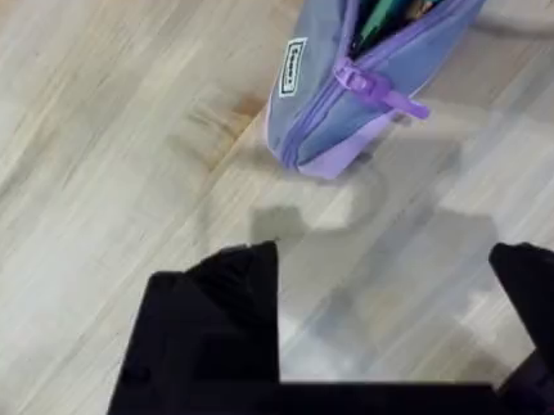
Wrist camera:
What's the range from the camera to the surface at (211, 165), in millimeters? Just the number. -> 387
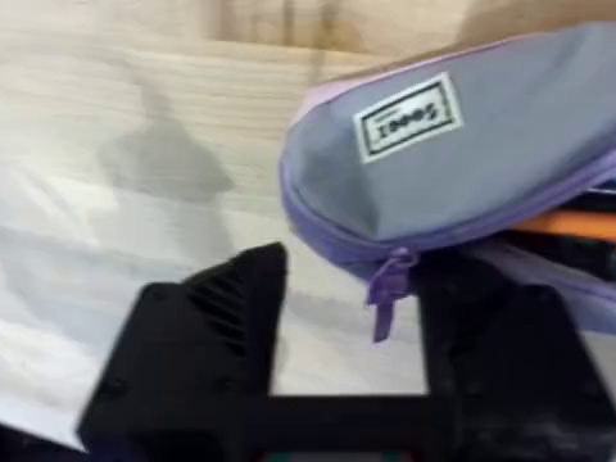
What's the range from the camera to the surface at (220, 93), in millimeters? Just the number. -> 244
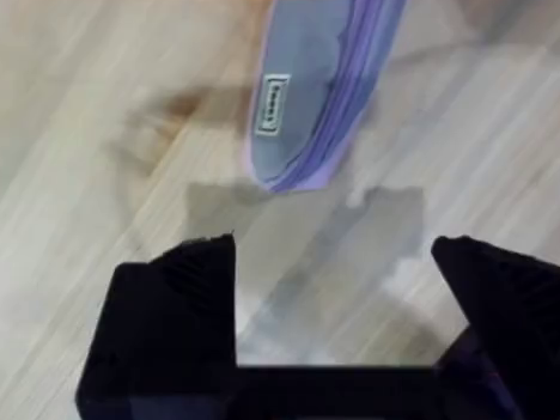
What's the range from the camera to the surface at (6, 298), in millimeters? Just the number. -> 353
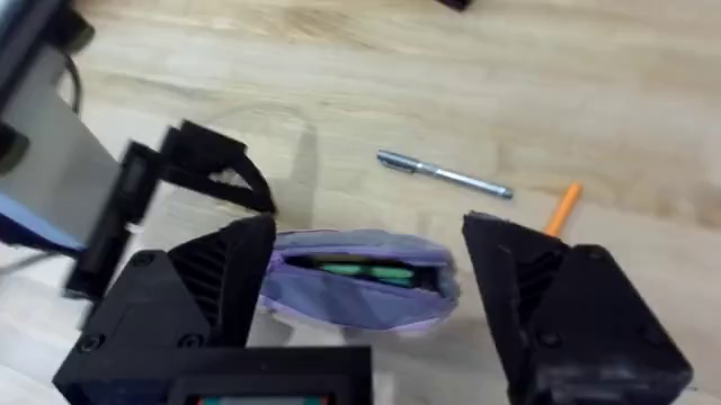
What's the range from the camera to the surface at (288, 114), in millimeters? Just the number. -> 483
